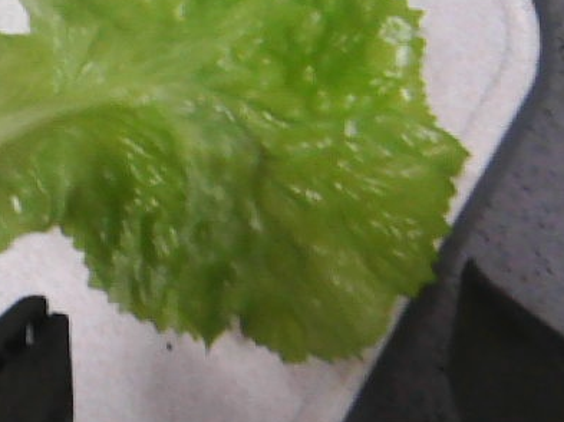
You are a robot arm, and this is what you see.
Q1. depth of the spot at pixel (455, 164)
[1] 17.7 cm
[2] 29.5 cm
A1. 1

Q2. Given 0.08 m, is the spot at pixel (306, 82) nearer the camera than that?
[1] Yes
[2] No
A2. 2

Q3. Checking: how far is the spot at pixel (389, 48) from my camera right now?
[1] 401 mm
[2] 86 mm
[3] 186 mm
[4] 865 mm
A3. 3

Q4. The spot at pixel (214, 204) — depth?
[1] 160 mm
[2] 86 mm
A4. 1

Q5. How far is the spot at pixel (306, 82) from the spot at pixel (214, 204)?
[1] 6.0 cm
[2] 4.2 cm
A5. 2

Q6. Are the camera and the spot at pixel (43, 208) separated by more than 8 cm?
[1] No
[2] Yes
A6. 2

